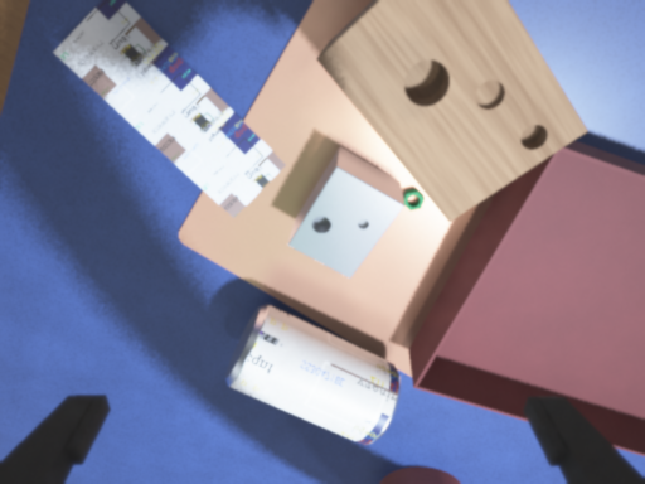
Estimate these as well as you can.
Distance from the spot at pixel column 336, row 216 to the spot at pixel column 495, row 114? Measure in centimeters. 11.0
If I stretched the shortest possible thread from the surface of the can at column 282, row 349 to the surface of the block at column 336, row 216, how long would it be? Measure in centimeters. 6.2
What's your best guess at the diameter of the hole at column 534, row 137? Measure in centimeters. 1.2
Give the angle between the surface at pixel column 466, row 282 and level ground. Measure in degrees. 90
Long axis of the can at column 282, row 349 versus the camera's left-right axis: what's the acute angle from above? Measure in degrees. 28
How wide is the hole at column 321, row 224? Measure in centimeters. 1.2
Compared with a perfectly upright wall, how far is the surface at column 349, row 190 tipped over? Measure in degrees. 90
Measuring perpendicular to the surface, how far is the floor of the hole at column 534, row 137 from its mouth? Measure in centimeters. 0.8
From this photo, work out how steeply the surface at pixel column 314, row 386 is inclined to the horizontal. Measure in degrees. 30
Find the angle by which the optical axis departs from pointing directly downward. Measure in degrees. 29
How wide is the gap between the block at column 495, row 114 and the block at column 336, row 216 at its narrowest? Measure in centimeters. 2.0
